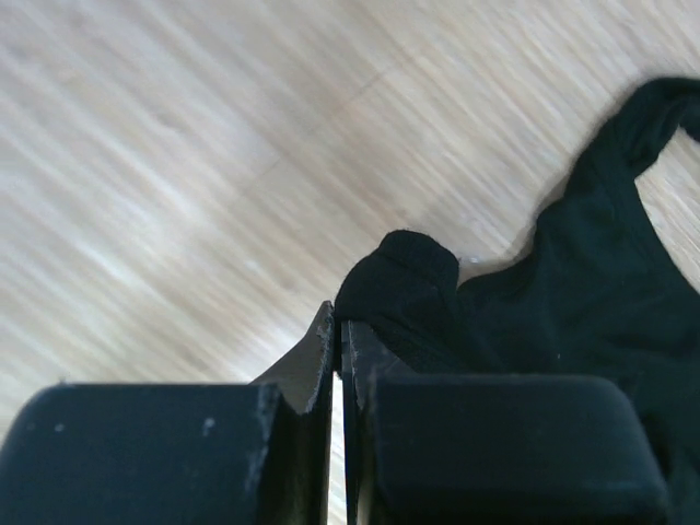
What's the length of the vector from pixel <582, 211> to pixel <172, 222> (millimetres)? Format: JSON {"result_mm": 211}
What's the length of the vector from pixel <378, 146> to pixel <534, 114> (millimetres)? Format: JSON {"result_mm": 79}
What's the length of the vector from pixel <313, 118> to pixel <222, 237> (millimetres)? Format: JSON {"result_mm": 76}
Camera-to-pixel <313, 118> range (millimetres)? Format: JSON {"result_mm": 211}
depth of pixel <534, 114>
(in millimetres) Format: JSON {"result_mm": 213}
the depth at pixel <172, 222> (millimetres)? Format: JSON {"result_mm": 220}
